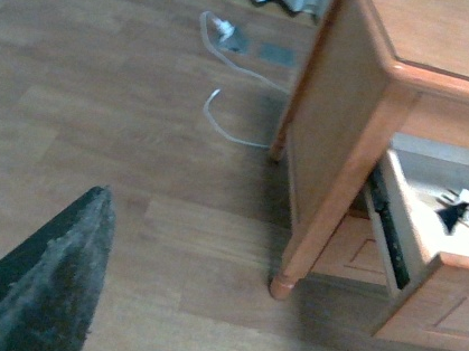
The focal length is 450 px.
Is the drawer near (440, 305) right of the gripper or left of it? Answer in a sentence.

In the photo, the drawer near (440, 305) is found to the right of the gripper.

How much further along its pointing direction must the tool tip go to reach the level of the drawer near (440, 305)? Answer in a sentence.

Along the tool axis, the drawer near (440, 305) sits beyond the tool tip by 20.1 cm.

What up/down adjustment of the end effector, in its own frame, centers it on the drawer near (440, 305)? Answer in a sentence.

The up/down move of the end effector in its own frame that lines it up with the drawer near (440, 305) is 30.3 cm down.

